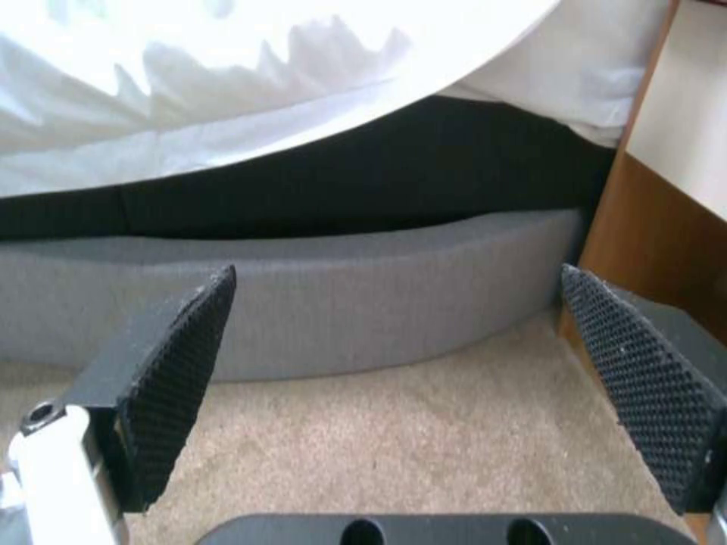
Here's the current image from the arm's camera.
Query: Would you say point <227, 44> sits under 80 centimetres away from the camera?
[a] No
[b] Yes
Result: b
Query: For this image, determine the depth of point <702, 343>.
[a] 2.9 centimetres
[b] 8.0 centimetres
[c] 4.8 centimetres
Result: b
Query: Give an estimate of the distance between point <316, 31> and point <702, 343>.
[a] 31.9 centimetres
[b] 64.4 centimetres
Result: a
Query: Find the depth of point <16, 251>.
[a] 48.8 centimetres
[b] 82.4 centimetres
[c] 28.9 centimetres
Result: a
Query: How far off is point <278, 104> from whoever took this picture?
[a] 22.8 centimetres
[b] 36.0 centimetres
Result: b
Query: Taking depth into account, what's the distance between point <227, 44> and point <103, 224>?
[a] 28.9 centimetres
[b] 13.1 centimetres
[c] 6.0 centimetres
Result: a
